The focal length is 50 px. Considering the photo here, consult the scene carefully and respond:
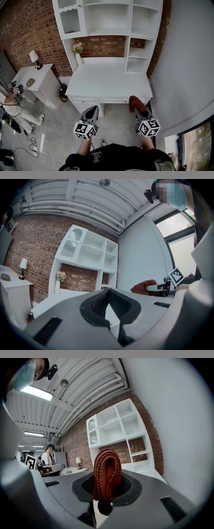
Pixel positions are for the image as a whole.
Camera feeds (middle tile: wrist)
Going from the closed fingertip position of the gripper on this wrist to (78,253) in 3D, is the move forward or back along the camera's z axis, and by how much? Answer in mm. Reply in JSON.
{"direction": "forward", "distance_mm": 534}

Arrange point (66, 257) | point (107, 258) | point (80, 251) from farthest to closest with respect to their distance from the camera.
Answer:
1. point (107, 258)
2. point (80, 251)
3. point (66, 257)

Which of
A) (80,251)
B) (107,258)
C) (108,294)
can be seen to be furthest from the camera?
(107,258)

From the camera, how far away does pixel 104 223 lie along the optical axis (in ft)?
4.014

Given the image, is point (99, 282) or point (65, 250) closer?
point (65, 250)

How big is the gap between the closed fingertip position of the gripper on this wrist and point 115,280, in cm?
83.3

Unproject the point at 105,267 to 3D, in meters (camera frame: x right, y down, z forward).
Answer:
(-0.046, 0.079, 1.109)

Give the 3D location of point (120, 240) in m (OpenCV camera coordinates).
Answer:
(0.461, -0.828, 1.629)

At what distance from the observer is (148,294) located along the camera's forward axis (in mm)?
179

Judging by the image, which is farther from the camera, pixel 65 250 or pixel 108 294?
pixel 65 250

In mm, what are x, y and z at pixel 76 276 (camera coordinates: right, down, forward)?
(-588, 230, 842)

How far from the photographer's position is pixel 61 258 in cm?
51.7

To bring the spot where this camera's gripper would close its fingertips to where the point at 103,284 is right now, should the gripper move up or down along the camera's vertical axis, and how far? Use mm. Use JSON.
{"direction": "down", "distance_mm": 323}

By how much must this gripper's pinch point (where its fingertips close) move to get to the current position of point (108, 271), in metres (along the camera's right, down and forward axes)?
(0.008, 0.076, 0.744)

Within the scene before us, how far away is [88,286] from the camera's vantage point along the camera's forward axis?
920 millimetres

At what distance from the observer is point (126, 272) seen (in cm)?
114.0

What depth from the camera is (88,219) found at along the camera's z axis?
1.037 m

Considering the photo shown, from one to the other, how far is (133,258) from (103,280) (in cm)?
83.0

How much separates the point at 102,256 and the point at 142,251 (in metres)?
0.826

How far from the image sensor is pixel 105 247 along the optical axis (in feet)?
3.041

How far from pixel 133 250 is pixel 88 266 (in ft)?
3.477

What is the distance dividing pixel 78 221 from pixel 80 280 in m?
1.566

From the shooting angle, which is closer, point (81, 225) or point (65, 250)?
point (65, 250)

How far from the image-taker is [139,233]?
106.1 cm

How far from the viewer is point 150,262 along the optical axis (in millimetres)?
755

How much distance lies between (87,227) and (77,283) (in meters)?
1.406

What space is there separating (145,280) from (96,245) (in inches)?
47.62
